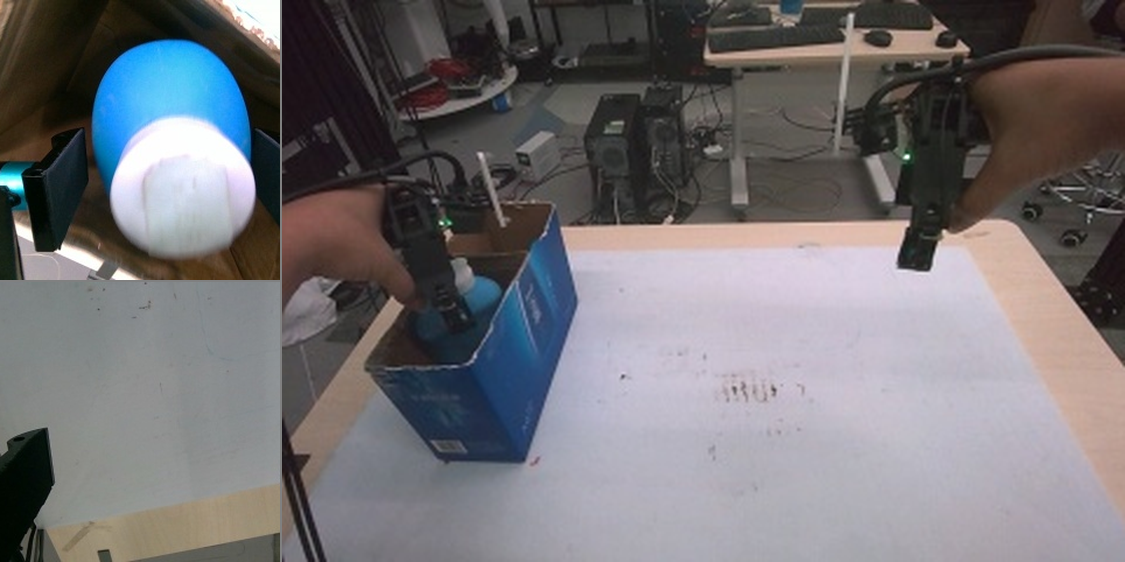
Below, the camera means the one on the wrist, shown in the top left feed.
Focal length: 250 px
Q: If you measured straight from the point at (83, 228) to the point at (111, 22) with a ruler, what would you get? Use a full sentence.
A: The point at (83, 228) and the point at (111, 22) are 17.9 cm apart.
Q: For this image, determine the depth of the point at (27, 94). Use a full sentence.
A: The depth of the point at (27, 94) is 13.3 cm.
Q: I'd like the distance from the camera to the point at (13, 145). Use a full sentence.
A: The distance between the lens and the point at (13, 145) is 12.5 cm.
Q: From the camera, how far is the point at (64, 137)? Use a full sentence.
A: The distance from the camera to the point at (64, 137) is 9.4 cm.
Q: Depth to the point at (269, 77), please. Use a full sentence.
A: The point at (269, 77) appears at a camera distance of 10.4 cm.
